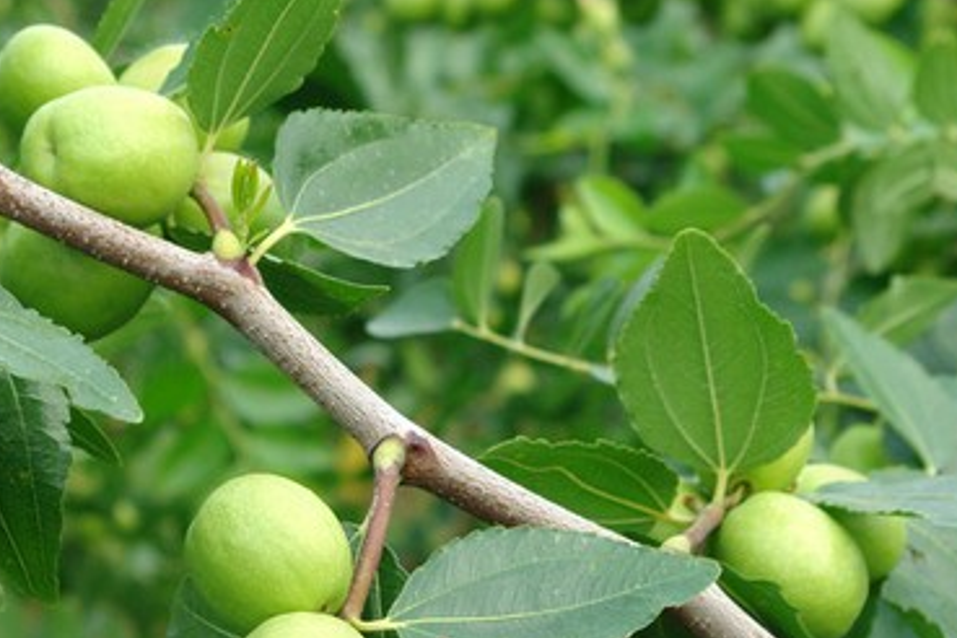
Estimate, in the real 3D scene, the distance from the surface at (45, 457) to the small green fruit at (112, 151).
roughly 48 millimetres
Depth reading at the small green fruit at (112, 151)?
The small green fruit at (112, 151) sits about 434 millimetres away.
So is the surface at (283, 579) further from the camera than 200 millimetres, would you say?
yes
